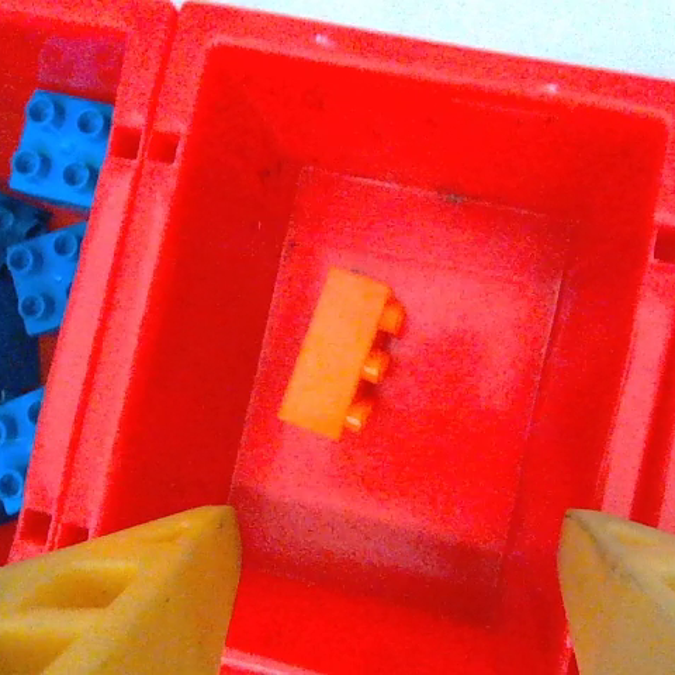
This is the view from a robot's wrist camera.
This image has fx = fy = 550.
To crop this photo so the blue brick seen at (59, 158) stays in but the long orange studded lego seen at (341, 355) is cut off, which side should I trim from, left or right?
[A] left
[B] right
=> [B]
Would turning the camera to the right make the blue brick seen at (59, 158) drift toward the edge of the frame?
[A] no
[B] yes
=> [B]
